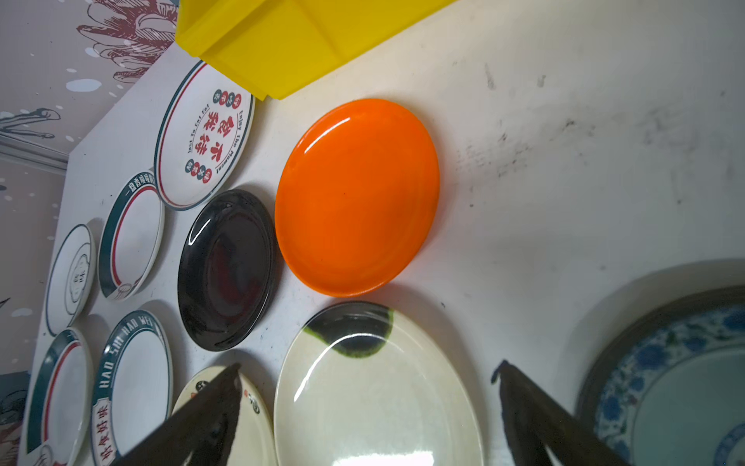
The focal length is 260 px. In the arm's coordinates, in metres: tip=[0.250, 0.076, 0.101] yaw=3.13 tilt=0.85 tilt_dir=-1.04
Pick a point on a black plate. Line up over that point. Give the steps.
Black plate: at (229, 256)
Going straight down, the gripper lands at: (440, 340)
Offset right in the picture ≈ -0.220 m
Offset up in the picture ≈ 0.067 m
Picture right, in the arm's axes = (cos(yaw), sin(yaw)) = (cos(3.13), sin(3.13)) = (-1.000, 0.012)
Picture up, in the arm's axes = (-sin(yaw), cos(yaw)) = (-0.012, -1.000)
Move = offset right × picture right + offset up × picture up = -0.220 × (-1.000, 0.012) + 0.067 × (-0.012, -1.000) = (0.219, -0.070) m
Goal = tip + move = (0.250, 0.076) + (0.219, -0.070) = (0.469, 0.006) m
Distance to move = √(0.219² + (-0.070)²) = 0.230 m
Lined up already (within 0.02 m)? 0.230 ≥ 0.02, so no
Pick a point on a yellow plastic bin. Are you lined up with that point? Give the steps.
Yellow plastic bin: at (272, 44)
Going straight down, the gripper lands at: (440, 340)
Offset right in the picture ≈ -0.115 m
Offset up in the picture ≈ 0.230 m
Picture right, in the arm's axes = (cos(yaw), sin(yaw)) = (cos(3.13), sin(3.13)) = (-1.000, 0.012)
Picture up, in the arm's axes = (-sin(yaw), cos(yaw)) = (-0.012, -1.000)
Move = offset right × picture right + offset up × picture up = -0.115 × (-1.000, 0.012) + 0.230 × (-0.012, -1.000) = (0.112, -0.231) m
Goal = tip + move = (0.250, 0.076) + (0.112, -0.231) = (0.362, -0.155) m
Distance to move = √(0.112² + (-0.231)²) = 0.257 m
Lined up (within 0.02 m)? 0.257 ≥ 0.02, so no
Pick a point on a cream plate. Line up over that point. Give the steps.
Cream plate: at (252, 450)
Going straight down, the gripper lands at: (440, 340)
Offset right in the picture ≈ -0.171 m
Offset up in the picture ≈ -0.096 m
Picture right, in the arm's axes = (cos(yaw), sin(yaw)) = (cos(3.13), sin(3.13)) = (-1.000, 0.012)
Picture up, in the arm's axes = (-sin(yaw), cos(yaw)) = (-0.012, -1.000)
Move = offset right × picture right + offset up × picture up = -0.171 × (-1.000, 0.012) + (-0.096) × (-0.012, -1.000) = (0.172, 0.094) m
Goal = tip + move = (0.250, 0.076) + (0.172, 0.094) = (0.422, 0.170) m
Distance to move = √(0.172² + 0.094²) = 0.196 m
Lined up already (within 0.02 m)? 0.196 ≥ 0.02, so no
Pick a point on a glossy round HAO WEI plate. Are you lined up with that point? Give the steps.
Glossy round HAO WEI plate: at (358, 193)
Going straight down, the gripper lands at: (440, 340)
Offset right in the picture ≈ -0.060 m
Offset up in the picture ≈ 0.106 m
Picture right, in the arm's axes = (cos(yaw), sin(yaw)) = (cos(3.13), sin(3.13)) = (-1.000, 0.012)
Picture up, in the arm's axes = (-sin(yaw), cos(yaw)) = (-0.012, -1.000)
Move = offset right × picture right + offset up × picture up = -0.060 × (-1.000, 0.012) + 0.106 × (-0.012, -1.000) = (0.059, -0.107) m
Goal = tip + move = (0.250, 0.076) + (0.059, -0.107) = (0.309, -0.031) m
Distance to move = √(0.059² + (-0.107)²) = 0.122 m
Lined up (within 0.02 m)? 0.122 ≥ 0.02, so no
